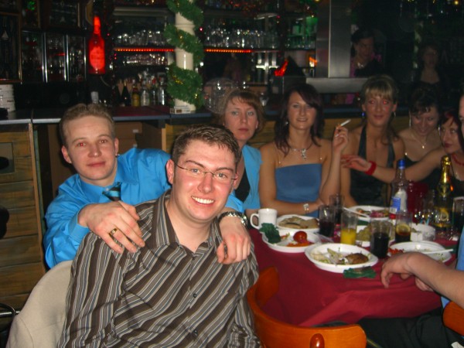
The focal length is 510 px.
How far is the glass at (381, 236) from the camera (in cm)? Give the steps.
Edges: (381, 219), (381, 259)
True size ≈ 14.8 cm
Size in pixels = 259 − 219 = 40 px
Depth = focal length × true size ÷ size in pixels = 510 × 14.8 ÷ 40 = 188.7 cm
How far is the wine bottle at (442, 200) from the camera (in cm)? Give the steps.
Edges: (447, 155), (440, 233)
True size ≈ 32.8 cm
Size in pixels = √((447 − 440)² + (233 − 155)²) = 78 px
Depth = focal length × true size ÷ size in pixels = 510 × 32.8 ÷ 78 = 214.5 cm
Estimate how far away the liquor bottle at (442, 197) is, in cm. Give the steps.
Edges: (448, 155), (439, 231)
True size ≈ 32.0 cm
Size in pixels = √((448 − 439)² + (231 − 155)²) = 77 px
Depth = focal length × true size ÷ size in pixels = 510 × 32.0 ÷ 77 = 211.9 cm
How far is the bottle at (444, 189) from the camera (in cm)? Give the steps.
Edges: (448, 155), (440, 231)
True size ≈ 31.8 cm
Size in pixels = √((448 − 440)² + (231 − 155)²) = 76 px
Depth = focal length × true size ÷ size in pixels = 510 × 31.8 ÷ 76 = 213.4 cm
